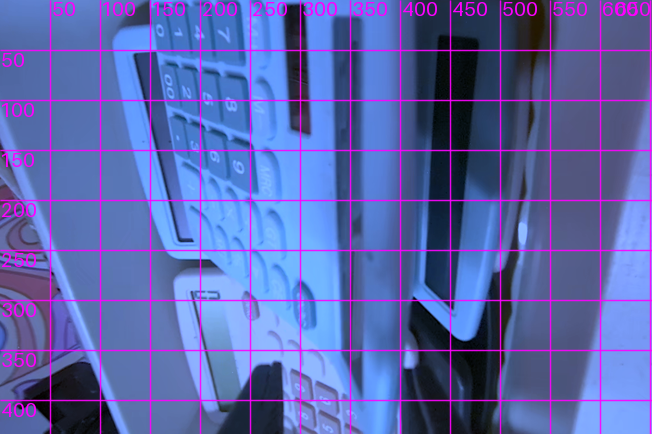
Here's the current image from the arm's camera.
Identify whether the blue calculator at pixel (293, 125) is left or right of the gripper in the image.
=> left
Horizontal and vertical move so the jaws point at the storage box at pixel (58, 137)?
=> 130mm left, 25mm up
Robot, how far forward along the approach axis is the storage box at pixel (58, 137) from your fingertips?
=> 94mm
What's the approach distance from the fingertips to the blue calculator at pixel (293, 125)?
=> 44mm
